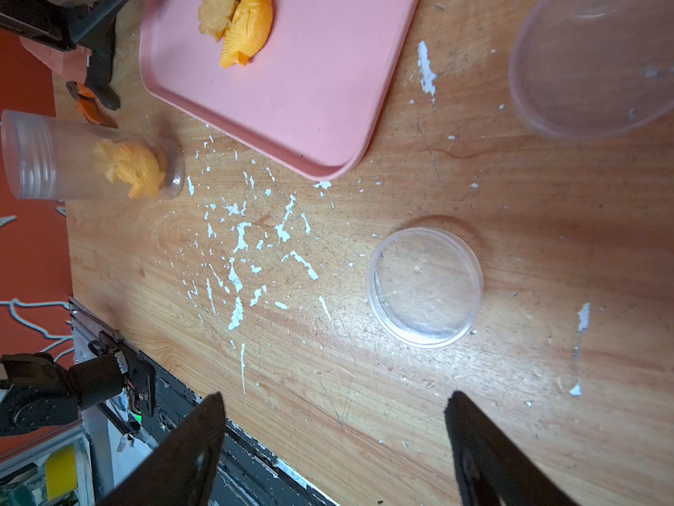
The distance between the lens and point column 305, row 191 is 21.4 cm.
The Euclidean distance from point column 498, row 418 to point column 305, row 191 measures 17.9 cm.
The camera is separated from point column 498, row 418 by 15.5 cm.
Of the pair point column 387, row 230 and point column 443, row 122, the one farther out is point column 387, row 230.
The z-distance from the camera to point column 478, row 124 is 14.4 cm.
